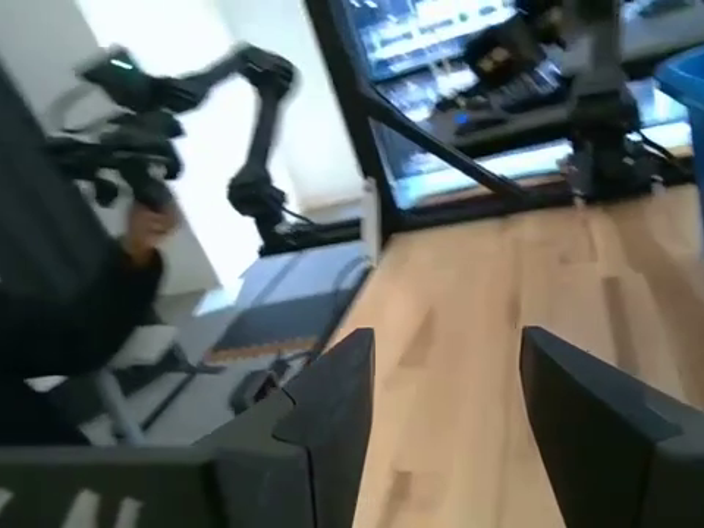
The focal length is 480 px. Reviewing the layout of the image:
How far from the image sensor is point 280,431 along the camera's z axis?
2.46 inches

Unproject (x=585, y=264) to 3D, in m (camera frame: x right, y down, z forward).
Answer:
(0.281, 0.001, 0.543)

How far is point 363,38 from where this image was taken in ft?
2.532

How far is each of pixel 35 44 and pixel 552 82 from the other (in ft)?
8.823

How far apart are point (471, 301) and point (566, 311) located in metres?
0.118

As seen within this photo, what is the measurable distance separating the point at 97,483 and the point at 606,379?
70 mm

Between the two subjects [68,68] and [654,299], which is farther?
[68,68]

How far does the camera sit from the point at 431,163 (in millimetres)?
830

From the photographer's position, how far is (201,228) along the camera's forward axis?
324.5 centimetres

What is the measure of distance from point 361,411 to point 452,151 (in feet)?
2.377

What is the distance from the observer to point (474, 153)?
3.344 ft

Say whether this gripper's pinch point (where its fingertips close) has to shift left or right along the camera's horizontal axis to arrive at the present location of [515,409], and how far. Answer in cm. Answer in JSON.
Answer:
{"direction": "right", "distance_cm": 11.5}

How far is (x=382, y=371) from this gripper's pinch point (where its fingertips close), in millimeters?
409

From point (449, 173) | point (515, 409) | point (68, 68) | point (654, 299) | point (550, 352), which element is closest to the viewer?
point (550, 352)

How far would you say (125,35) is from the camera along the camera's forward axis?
2.667 meters

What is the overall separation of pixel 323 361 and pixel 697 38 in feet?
3.644

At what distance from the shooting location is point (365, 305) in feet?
2.126

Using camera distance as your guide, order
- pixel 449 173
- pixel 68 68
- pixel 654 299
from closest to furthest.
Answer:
pixel 654 299
pixel 449 173
pixel 68 68

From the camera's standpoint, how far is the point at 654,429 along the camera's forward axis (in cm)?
5.7

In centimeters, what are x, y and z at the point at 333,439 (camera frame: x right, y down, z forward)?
(-0.2, 2.6, 7.0)

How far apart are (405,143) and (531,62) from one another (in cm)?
35.7

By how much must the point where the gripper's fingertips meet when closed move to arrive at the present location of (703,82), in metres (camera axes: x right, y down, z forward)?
(0.249, -0.160, 0.231)

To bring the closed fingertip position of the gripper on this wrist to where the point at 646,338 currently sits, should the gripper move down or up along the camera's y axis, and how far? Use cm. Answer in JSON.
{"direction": "down", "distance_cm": 4.9}

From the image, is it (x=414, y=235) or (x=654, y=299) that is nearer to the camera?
(x=654, y=299)

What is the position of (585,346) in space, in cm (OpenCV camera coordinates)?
(22.0, 7.8, 42.5)

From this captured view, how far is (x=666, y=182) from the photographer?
645mm

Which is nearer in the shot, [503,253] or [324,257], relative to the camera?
[503,253]
